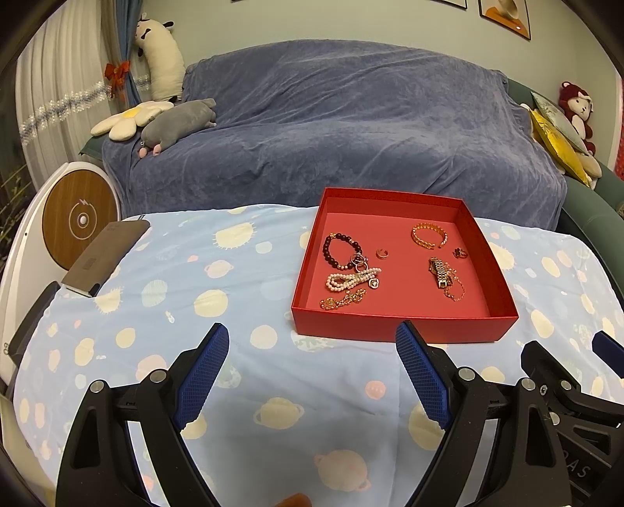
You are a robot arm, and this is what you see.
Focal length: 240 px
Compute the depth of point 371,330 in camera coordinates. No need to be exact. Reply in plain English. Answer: It's roughly 22 cm from the lens.
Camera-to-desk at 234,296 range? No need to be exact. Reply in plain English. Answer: It's about 29 cm away.
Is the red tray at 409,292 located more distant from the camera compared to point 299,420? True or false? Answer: True.
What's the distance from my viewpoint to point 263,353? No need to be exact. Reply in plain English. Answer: Depth: 23 cm.
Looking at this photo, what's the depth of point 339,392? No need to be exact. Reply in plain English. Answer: 20 cm.
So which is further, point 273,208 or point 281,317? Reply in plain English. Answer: I think point 273,208.
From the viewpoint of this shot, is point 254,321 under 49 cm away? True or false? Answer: True.
